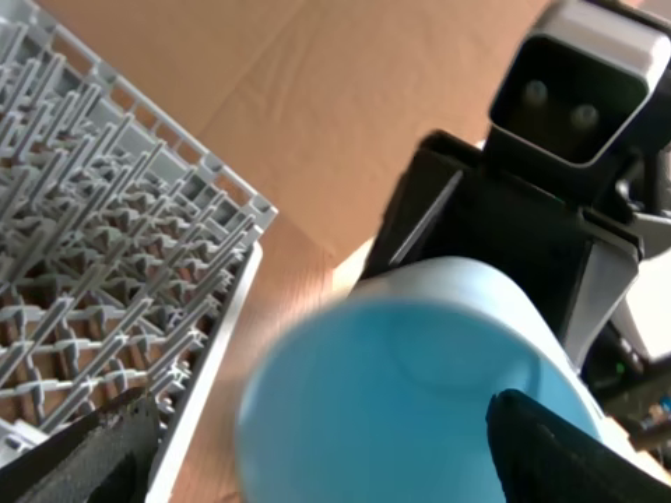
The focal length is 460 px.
(1) Depth to the point at x=164, y=192, please. Use inches. Number only.
Solution: 26.7
(2) Depth to the point at x=127, y=24, please. Use inches. Number only.
Solution: 31.6
(3) Depth to the point at x=147, y=193, please. Use inches. Number only.
Solution: 25.3
(4) Depth to the point at x=49, y=389, please. Use inches. Number only.
Solution: 15.0
(5) Depth to the point at x=284, y=175, please. Use inches. Number only.
Solution: 36.7
(6) Depth to the point at x=34, y=69, please. Use inches. Number only.
Solution: 21.8
(7) camera to the point at x=63, y=278 distance pls
Use inches. Number only.
Solution: 17.9
(8) Compute the norm of the vector from the point at x=284, y=175 to the point at x=49, y=389. Use inches. Number only.
Solution: 24.8
